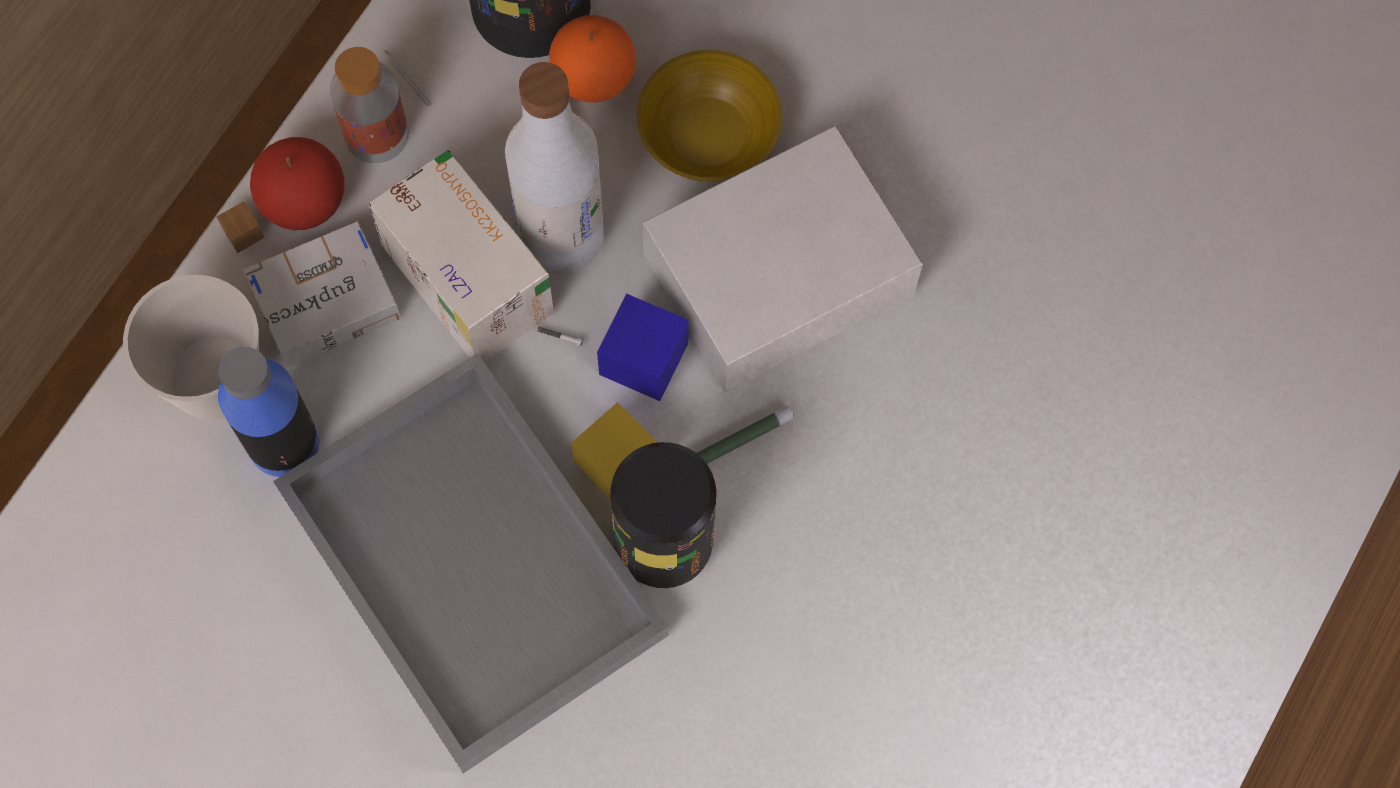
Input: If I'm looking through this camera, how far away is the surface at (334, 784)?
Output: Approximately 1.40 metres
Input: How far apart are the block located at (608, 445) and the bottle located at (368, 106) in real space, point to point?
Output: Approximately 0.29 metres
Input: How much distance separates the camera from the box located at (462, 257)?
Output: Approximately 1.44 metres
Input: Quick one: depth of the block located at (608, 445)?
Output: Approximately 1.43 metres
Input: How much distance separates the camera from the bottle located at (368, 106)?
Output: Approximately 1.47 metres
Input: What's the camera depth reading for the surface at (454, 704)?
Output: Approximately 1.41 metres
